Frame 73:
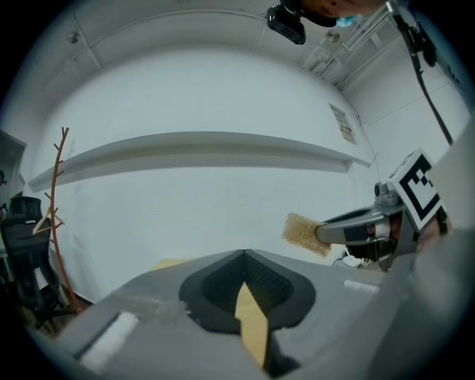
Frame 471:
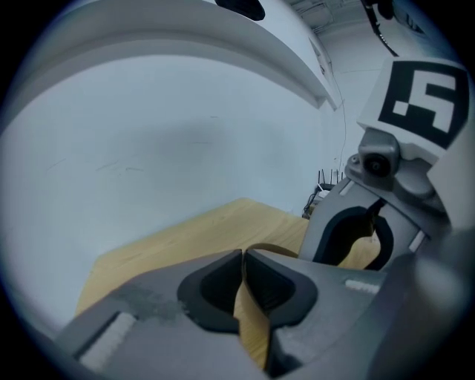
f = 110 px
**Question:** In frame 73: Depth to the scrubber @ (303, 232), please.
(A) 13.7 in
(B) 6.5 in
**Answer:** B

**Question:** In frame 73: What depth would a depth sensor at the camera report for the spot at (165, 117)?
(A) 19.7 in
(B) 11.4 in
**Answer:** A

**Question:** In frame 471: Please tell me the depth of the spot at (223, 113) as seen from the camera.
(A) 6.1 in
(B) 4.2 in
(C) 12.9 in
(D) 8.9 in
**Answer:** C

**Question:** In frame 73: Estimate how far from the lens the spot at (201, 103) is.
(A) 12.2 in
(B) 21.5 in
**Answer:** B

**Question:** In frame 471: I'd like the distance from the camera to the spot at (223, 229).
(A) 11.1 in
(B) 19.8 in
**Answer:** A

